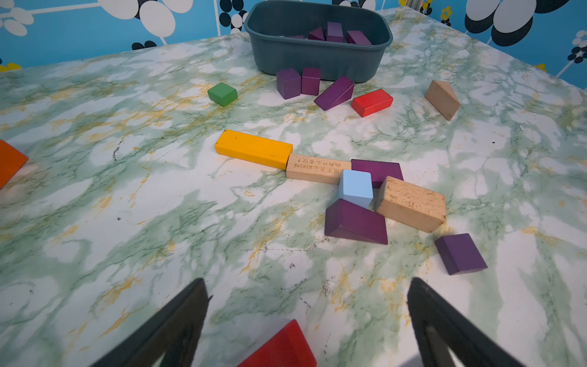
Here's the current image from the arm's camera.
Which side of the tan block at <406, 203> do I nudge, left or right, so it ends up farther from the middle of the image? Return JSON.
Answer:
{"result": "left"}
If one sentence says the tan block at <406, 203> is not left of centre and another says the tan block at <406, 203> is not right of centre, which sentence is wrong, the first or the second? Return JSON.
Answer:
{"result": "the second"}
